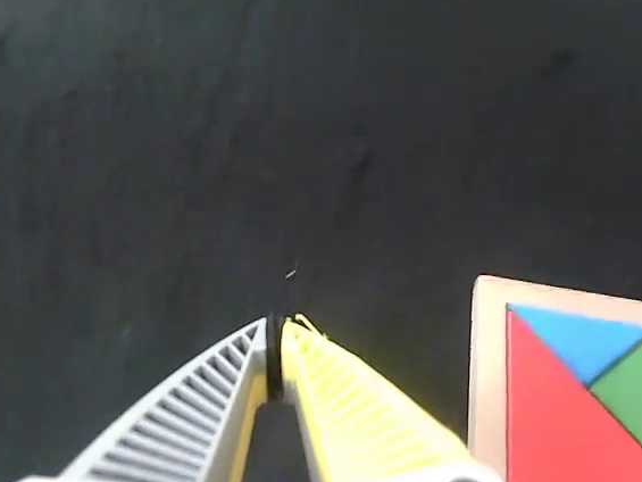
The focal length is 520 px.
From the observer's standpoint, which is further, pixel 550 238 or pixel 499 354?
pixel 550 238

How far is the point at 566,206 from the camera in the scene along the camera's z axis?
222 mm

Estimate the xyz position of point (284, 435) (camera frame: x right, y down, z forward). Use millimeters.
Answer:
(-13, 67, 178)

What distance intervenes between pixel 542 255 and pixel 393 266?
0.059m

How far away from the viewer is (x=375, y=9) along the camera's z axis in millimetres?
280

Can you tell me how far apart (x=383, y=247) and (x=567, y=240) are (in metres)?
0.074

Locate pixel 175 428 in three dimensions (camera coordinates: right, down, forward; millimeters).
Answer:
(-25, 32, 88)

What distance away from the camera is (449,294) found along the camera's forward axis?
202 millimetres

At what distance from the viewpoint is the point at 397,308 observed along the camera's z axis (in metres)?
0.199

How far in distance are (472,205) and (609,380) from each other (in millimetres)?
82

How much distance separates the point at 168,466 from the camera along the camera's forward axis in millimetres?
79

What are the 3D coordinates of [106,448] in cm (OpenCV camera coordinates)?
(-3.4, 3.3, 8.2)

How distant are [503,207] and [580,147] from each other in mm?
50

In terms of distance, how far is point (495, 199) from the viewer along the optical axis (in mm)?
223

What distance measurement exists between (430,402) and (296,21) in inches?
8.00

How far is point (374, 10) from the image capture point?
28.0 centimetres

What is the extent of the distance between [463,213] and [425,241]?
0.86 inches

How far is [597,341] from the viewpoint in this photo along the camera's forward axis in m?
0.186

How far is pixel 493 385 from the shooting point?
17.9 cm
